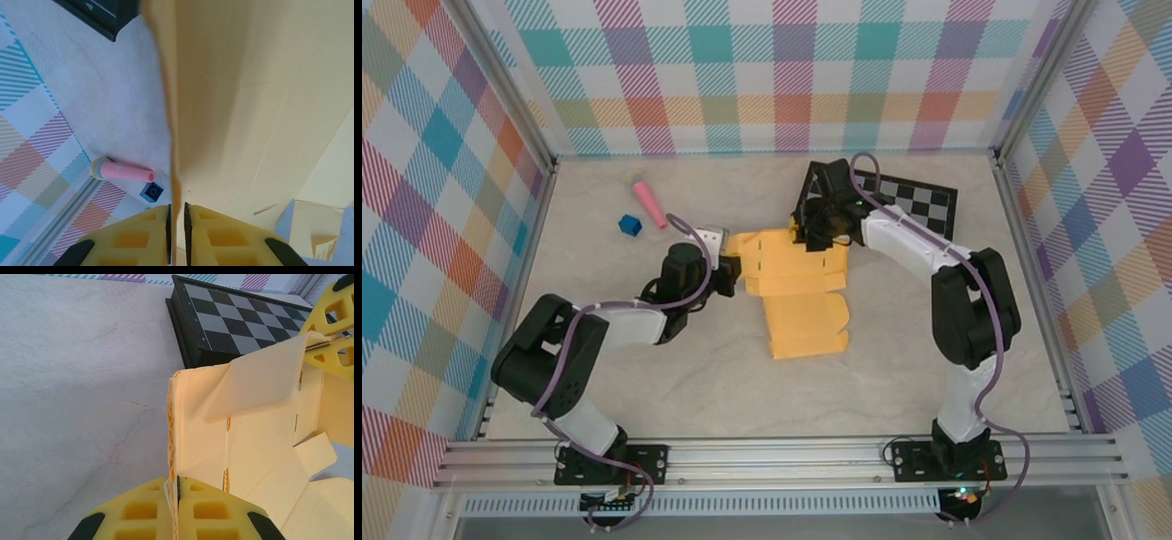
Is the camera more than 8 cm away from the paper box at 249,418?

Yes.

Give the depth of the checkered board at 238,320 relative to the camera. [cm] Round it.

32 cm.

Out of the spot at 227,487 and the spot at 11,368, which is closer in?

The spot at 227,487.

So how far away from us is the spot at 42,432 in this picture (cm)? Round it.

18 cm.

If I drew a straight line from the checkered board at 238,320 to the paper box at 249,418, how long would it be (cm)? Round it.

22 cm.

